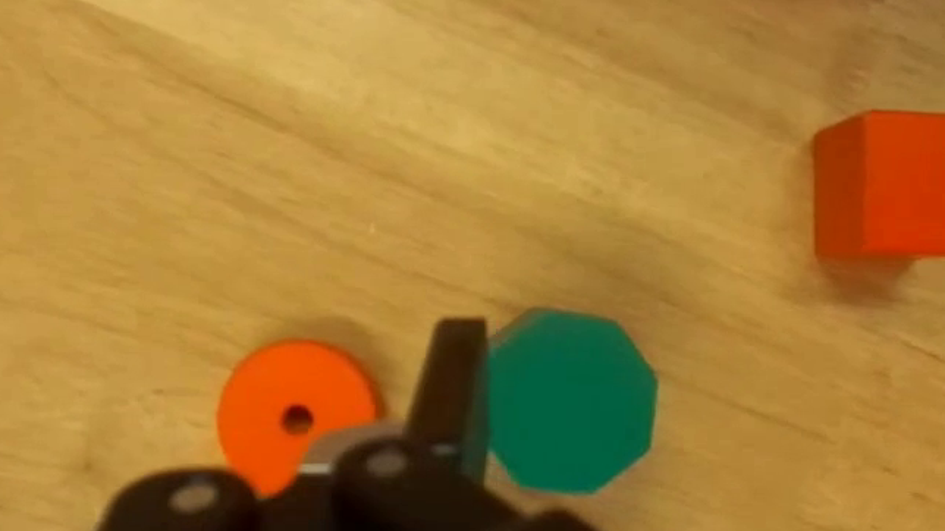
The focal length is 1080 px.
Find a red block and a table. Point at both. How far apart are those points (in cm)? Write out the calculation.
Red block: at (914, 187), depth ≈ 24.3 cm
Table: at (66, 113), depth ≈ 25.3 cm
Offset in the image plane ≈ 19.6 cm
Depth offset = 25.3 - 24.3 = 1.0 cm
Distance = √(offset in the image plane² + depth offset²) = √(19.6² + 1.0²) = 19.6 cm
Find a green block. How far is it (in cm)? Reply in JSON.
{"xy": [574, 404], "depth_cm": 22.4}
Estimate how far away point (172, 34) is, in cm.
25.7
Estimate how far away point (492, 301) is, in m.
0.263
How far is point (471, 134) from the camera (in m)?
0.264
